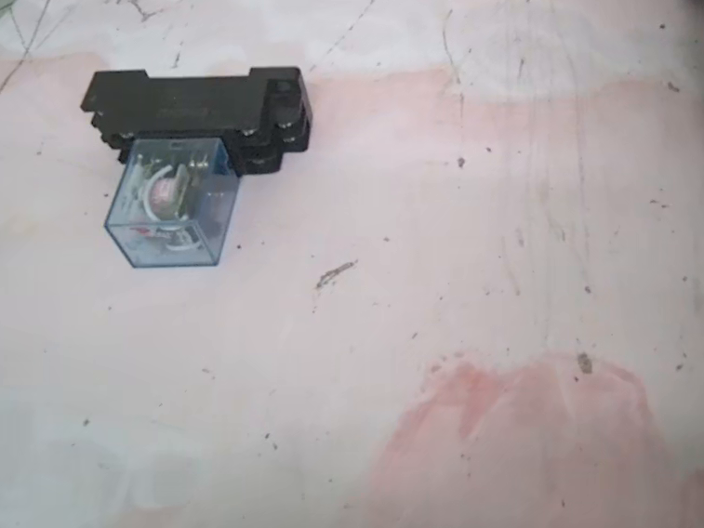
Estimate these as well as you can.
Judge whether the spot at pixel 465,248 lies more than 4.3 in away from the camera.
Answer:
yes
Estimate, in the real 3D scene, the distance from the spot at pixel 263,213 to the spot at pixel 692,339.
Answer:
5.7 in
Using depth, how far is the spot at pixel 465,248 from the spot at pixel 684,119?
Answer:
4.1 in
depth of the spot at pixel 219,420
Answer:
7.3 in
